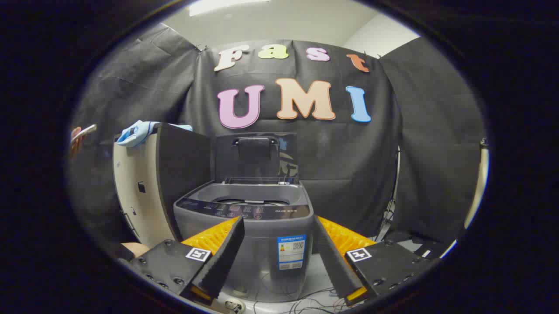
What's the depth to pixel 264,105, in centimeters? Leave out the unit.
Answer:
74.0
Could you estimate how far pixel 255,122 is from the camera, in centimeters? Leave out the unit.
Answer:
75.8
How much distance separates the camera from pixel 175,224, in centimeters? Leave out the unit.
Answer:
27.7
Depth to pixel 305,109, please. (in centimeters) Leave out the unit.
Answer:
73.4
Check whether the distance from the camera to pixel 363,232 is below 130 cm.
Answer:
Yes
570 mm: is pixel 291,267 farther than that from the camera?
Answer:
No
